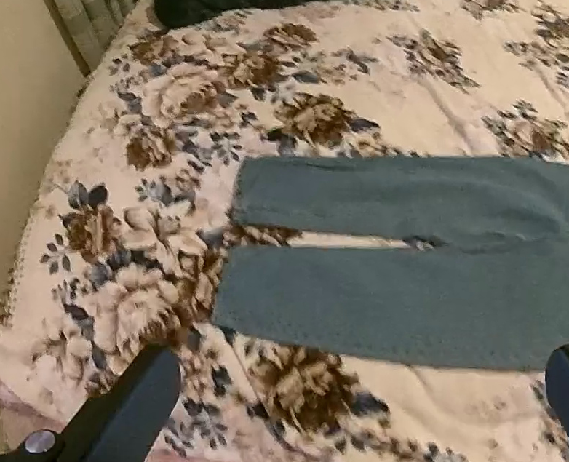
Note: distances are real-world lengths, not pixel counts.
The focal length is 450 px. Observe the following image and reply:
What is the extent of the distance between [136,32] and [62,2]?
0.928ft

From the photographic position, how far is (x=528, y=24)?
1.016 metres

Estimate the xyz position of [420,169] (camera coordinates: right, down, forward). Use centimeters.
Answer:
(26.9, -12.3, 84.8)

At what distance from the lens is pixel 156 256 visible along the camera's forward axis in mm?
863

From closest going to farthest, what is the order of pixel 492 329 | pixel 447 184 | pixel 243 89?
pixel 492 329 → pixel 447 184 → pixel 243 89

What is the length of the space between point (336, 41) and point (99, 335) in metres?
0.889

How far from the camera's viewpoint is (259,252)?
0.827 m

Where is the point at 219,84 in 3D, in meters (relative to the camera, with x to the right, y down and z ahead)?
(-0.169, -0.357, 1.057)

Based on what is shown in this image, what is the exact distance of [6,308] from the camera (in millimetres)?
866

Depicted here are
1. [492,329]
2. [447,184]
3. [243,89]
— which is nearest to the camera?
[492,329]

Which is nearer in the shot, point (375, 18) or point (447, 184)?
point (447, 184)

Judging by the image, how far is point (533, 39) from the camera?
38.85 inches

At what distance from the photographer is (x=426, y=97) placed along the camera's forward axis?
93.9 centimetres

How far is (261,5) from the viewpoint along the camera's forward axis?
1183 mm

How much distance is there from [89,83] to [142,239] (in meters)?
0.592

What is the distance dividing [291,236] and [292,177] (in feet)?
0.429

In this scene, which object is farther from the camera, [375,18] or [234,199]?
[375,18]

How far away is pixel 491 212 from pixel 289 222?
1.266ft

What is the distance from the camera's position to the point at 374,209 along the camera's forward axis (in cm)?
83.1

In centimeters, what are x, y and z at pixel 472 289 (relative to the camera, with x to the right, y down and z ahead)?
(32.2, 10.4, 71.8)

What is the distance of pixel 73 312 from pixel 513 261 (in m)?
0.861

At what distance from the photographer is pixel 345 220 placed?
2.723ft

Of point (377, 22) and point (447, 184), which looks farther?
point (377, 22)
